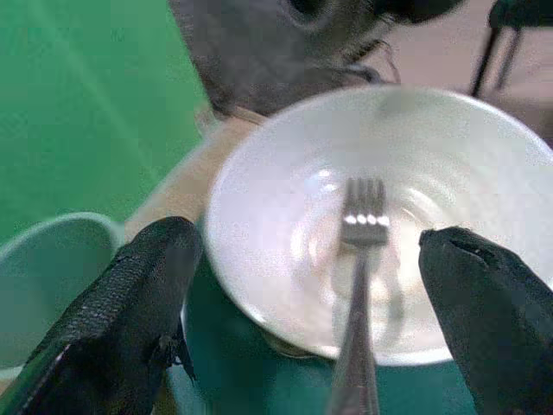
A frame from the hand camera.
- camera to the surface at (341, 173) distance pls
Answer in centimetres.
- approx. 22.5 cm
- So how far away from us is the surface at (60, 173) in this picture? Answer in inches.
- approx. 9.0 in
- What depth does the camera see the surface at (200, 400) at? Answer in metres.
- approx. 0.172 m
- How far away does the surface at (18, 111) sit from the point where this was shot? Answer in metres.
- approx. 0.200 m
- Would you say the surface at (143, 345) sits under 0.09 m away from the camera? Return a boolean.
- true
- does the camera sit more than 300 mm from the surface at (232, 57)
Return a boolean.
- true
